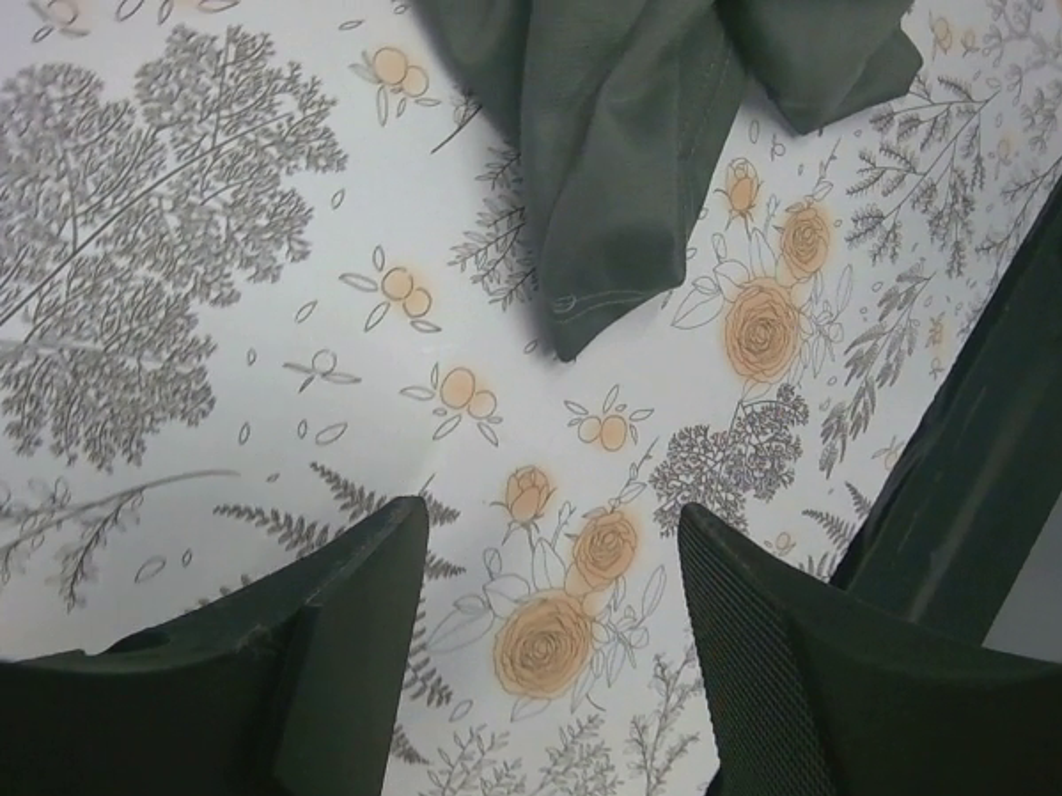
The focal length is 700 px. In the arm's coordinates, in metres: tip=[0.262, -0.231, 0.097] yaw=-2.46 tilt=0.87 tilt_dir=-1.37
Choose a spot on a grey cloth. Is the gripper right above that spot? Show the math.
Grey cloth: pixel (616, 93)
Going straight down, the gripper lands at: (427, 459)
Error right in the picture ≈ 0.039 m
Error up in the picture ≈ 0.102 m
Picture right, in the arm's axes = (cos(yaw), sin(yaw)) = (cos(-2.46), sin(-2.46)) = (-0.777, -0.630)
Picture up, in the arm's axes = (-sin(yaw), cos(yaw)) = (0.630, -0.777)
Move = error right × picture right + error up × picture up = 0.039 × (-0.777, -0.630) + 0.102 × (0.630, -0.777) = (0.034, -0.104) m
Target = tip + move = (0.262, -0.231) + (0.034, -0.104) = (0.296, -0.335) m
Length of the move = √(0.034² + (-0.104)²) = 0.109 m
Lined up (within 0.02 m)? 0.109 ≥ 0.02, so no
